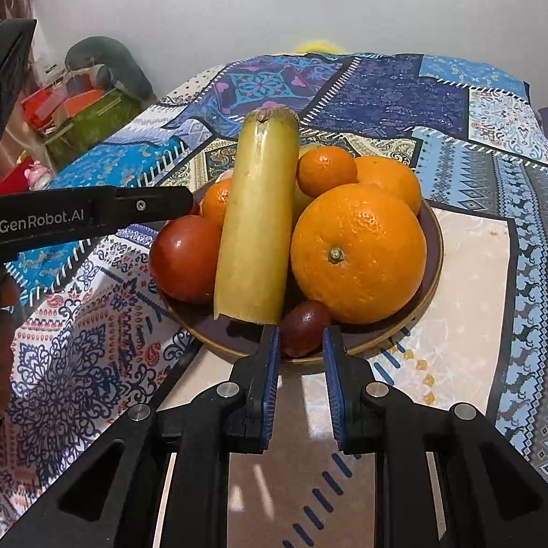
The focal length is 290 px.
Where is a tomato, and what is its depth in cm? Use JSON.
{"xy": [187, 259], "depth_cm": 13.7}
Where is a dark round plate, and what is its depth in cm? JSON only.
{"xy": [435, 254], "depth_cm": 15.8}
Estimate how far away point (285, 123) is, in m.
0.133
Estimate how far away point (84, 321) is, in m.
0.179
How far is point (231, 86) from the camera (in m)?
0.374
